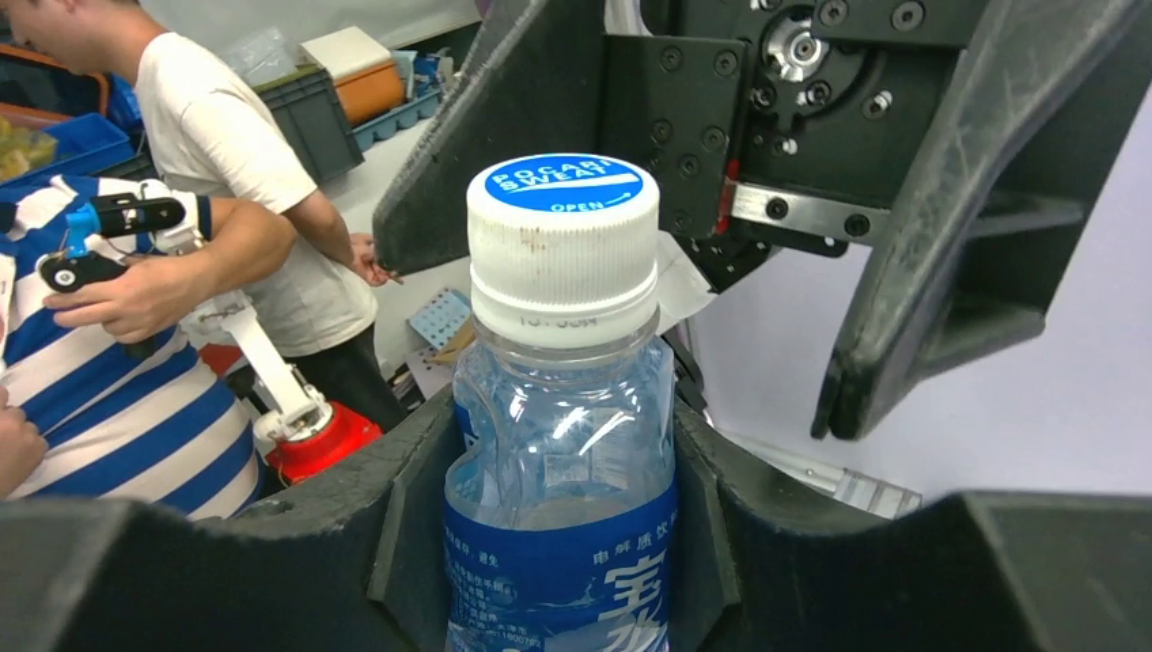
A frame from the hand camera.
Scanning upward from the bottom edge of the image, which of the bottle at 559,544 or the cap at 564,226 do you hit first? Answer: the bottle
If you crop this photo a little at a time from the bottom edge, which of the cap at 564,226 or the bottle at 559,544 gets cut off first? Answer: the bottle
